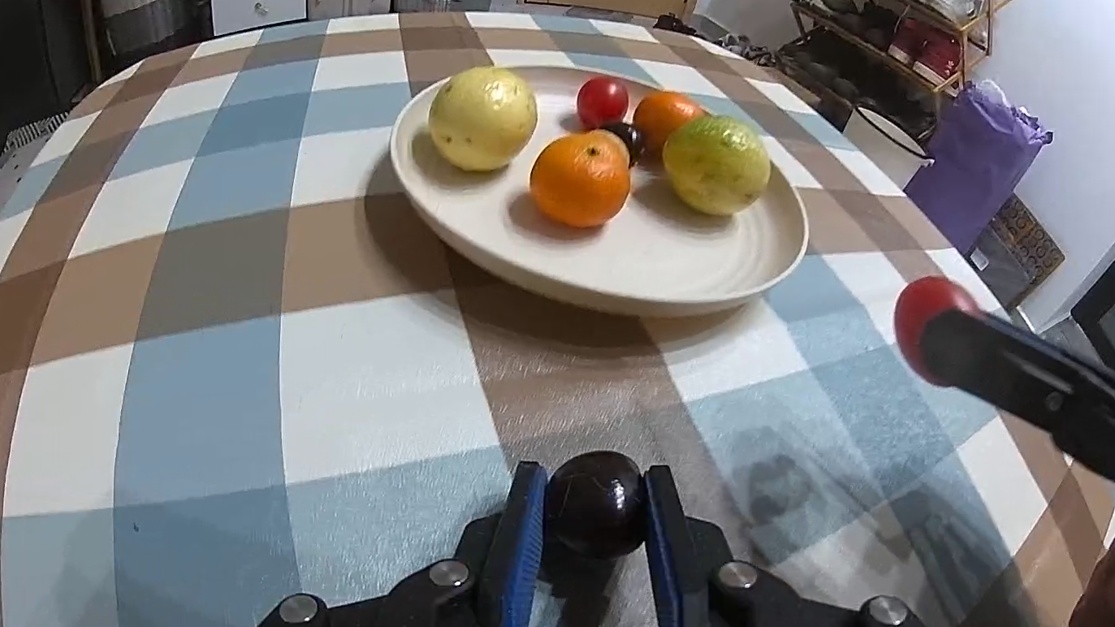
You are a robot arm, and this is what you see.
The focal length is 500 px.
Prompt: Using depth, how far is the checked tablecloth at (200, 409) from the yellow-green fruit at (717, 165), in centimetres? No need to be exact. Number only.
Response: 21

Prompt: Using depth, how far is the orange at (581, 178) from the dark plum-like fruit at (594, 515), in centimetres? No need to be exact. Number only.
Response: 12

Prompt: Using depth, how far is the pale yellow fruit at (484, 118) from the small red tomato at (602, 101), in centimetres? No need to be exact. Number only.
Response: 9

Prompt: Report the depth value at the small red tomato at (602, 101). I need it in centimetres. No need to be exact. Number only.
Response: 24

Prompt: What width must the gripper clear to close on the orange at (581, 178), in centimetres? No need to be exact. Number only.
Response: 4

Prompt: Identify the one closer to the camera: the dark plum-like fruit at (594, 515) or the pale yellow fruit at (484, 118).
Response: dark plum-like fruit

